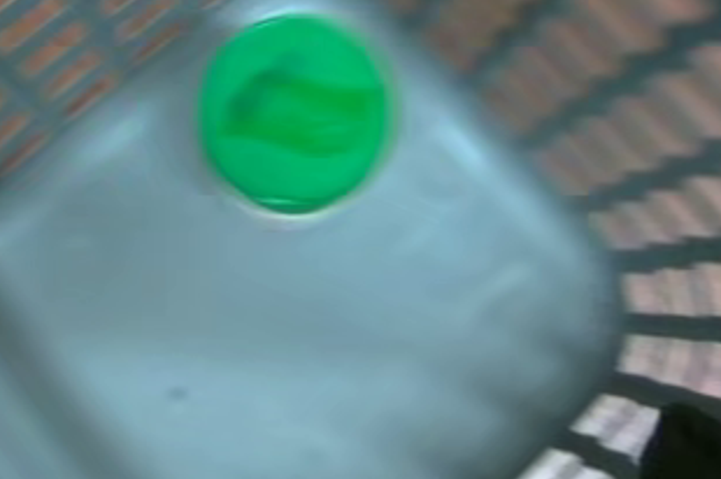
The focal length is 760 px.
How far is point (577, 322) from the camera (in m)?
0.322
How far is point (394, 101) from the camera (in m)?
0.340
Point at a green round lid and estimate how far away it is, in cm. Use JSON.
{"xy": [294, 98], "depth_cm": 26.1}
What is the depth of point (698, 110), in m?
0.230
